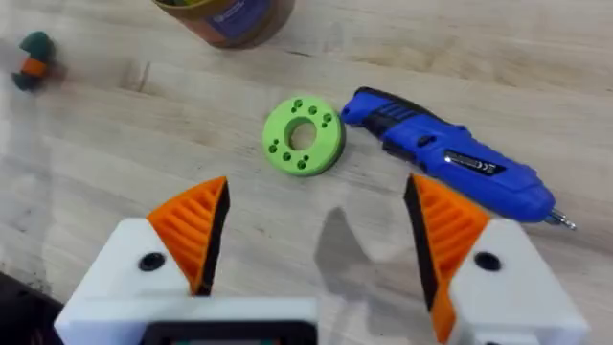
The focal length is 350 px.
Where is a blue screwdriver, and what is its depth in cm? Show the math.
Pixel: (433, 143)
Endpoints: (353, 98), (567, 218)
Size in pixels = √((567 − 353)² + (218 − 98)²) = 245 px
Physical size ≈ 22.3 cm
Distance from the camera = focal length × physical size ÷ size in pixels = 350 × 22.3 ÷ 245 = 31.9 cm
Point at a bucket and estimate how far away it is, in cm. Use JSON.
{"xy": [228, 22], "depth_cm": 38.7}
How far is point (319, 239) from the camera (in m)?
0.373
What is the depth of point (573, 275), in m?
0.305
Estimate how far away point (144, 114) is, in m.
0.468
